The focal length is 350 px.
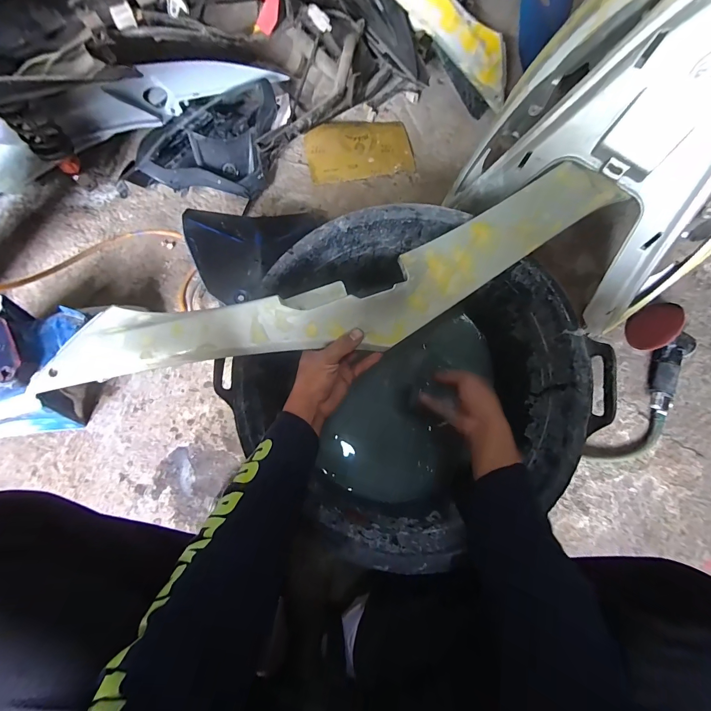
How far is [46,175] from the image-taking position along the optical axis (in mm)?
698

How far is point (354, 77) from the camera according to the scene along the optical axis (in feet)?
1.975

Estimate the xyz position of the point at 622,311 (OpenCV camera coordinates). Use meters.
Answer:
(0.442, -0.073, 0.578)

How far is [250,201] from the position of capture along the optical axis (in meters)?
0.725

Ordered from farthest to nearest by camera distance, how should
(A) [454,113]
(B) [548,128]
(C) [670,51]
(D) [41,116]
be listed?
(A) [454,113]
(D) [41,116]
(B) [548,128]
(C) [670,51]

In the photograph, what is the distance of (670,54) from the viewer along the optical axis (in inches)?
14.48

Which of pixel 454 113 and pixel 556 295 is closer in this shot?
pixel 556 295

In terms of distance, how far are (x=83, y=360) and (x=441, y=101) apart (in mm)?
882

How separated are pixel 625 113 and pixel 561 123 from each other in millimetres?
68

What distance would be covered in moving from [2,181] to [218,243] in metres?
0.477

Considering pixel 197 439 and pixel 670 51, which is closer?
pixel 670 51

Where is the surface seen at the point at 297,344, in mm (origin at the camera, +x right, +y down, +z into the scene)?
(-72, -13, 437)

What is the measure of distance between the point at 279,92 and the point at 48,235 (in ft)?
1.853

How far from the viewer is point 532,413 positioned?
508 mm

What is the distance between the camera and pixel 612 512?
23.81 inches

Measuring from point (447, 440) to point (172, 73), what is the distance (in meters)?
0.862

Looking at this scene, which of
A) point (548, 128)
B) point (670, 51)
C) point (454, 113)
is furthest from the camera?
point (454, 113)

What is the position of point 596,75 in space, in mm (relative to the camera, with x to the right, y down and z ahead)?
(285, -332, 414)

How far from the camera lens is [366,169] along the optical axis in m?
0.749

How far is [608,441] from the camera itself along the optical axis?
0.629 metres

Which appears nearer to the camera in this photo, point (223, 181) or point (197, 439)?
point (197, 439)

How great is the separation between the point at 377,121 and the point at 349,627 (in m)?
0.961

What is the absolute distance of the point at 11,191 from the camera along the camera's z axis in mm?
690
